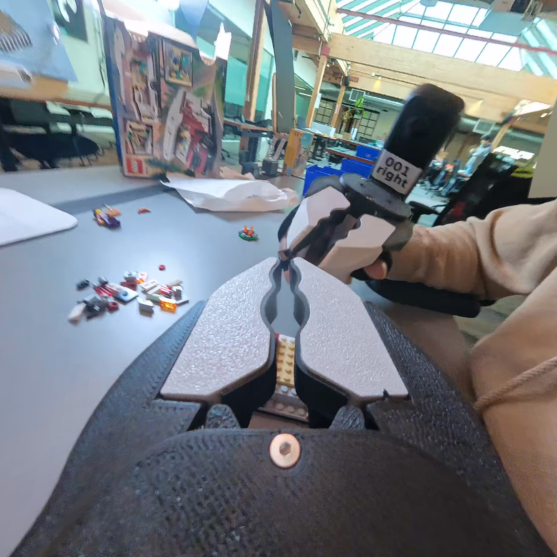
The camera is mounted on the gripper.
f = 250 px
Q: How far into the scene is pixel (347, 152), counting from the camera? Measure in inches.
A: 120.1 inches
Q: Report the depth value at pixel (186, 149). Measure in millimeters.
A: 600 millimeters
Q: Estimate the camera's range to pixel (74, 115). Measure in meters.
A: 1.538 meters
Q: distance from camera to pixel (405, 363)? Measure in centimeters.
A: 7.1 centimeters
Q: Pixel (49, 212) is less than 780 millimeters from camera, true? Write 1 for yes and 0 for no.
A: 1
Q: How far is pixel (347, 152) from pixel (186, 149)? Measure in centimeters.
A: 294.9 centimeters
